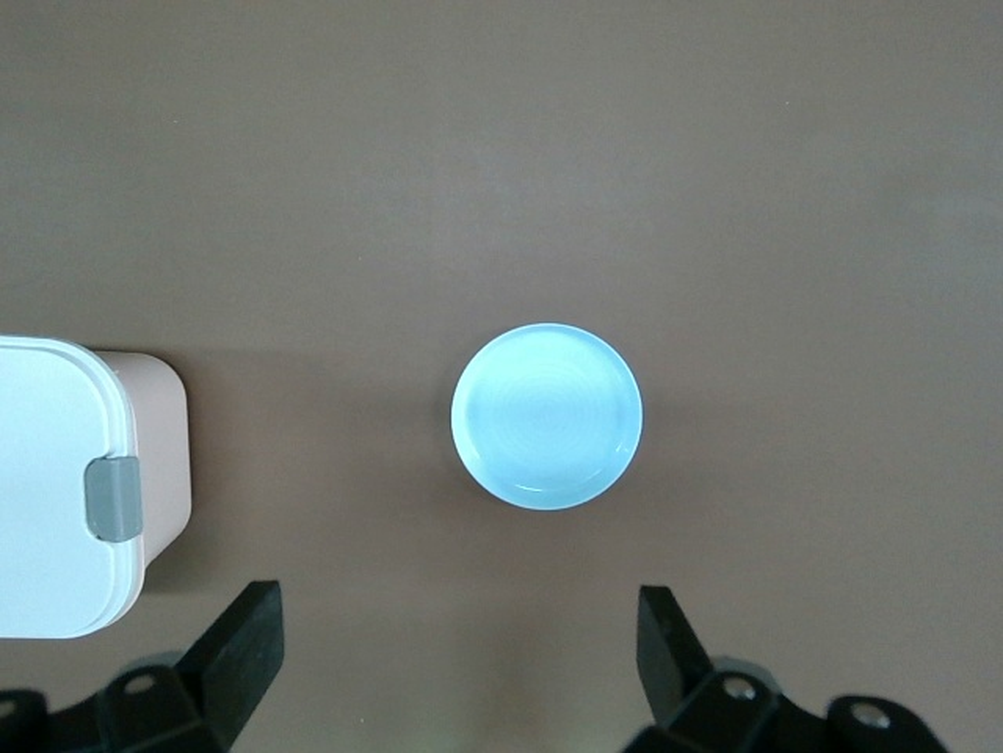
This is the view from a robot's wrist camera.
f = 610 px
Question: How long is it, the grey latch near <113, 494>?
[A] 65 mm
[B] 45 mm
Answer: A

